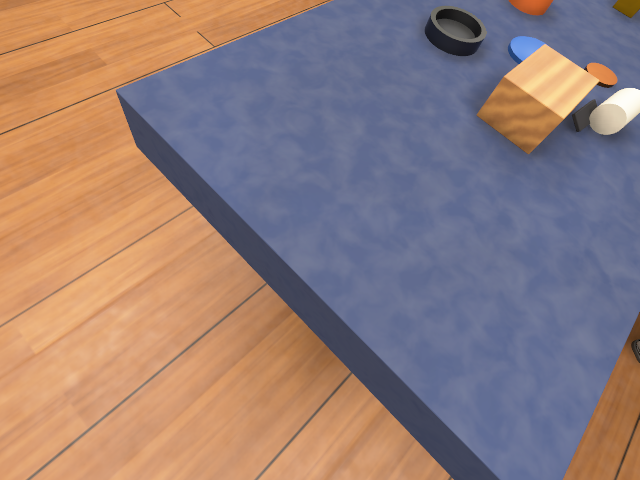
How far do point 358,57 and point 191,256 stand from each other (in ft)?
2.872

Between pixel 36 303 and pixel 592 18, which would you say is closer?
pixel 592 18

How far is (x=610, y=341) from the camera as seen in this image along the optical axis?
555 mm

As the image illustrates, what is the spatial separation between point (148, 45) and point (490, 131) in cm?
171.7

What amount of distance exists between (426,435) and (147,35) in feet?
6.776

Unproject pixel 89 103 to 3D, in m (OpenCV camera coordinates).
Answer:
(-0.969, -0.574, 1.542)

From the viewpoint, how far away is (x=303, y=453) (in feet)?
3.536

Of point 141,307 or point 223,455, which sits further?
point 141,307

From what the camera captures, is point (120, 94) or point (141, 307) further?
point (141, 307)

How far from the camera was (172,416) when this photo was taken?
1.064 meters

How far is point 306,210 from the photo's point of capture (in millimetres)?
570

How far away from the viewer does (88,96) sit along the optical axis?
155.8 cm

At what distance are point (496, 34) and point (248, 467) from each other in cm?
133.0

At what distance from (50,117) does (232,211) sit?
1398mm

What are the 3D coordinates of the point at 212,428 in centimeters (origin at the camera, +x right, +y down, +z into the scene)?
(-31.3, 54.9, 106.7)

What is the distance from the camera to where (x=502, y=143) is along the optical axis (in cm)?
72.5

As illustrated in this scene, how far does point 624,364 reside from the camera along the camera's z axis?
1404 mm

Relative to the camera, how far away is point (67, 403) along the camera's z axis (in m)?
1.034

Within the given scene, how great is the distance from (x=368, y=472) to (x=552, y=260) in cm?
84.4

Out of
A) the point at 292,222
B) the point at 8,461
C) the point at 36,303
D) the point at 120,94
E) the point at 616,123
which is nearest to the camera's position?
the point at 292,222

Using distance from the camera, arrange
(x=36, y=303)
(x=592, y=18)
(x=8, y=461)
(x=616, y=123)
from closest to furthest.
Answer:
(x=616, y=123) < (x=8, y=461) < (x=592, y=18) < (x=36, y=303)

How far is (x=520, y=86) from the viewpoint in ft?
2.174

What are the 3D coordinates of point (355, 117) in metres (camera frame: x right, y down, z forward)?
(0.067, -0.229, 0.687)
